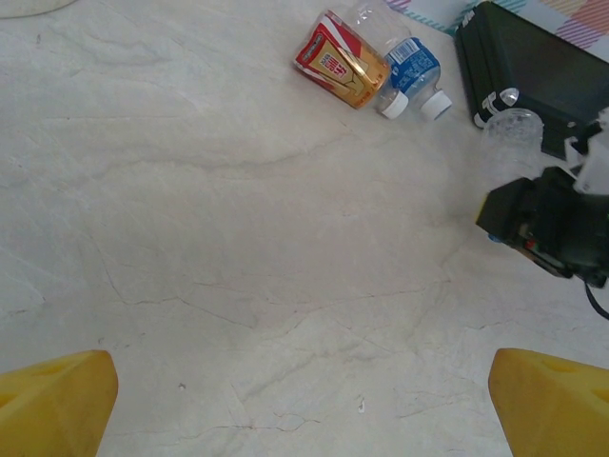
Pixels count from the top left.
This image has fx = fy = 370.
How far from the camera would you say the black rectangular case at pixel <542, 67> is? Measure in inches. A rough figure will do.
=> Around 20 in.
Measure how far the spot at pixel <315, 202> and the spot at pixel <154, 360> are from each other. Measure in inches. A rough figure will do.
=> Roughly 7 in in a straight line.
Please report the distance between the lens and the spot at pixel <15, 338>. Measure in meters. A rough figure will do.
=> The camera is 0.22 m from the spot at pixel <15, 338>.
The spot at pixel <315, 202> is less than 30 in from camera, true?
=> yes
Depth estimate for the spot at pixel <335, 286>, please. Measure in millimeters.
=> The depth is 323 mm.
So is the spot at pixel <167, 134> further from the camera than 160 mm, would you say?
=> yes
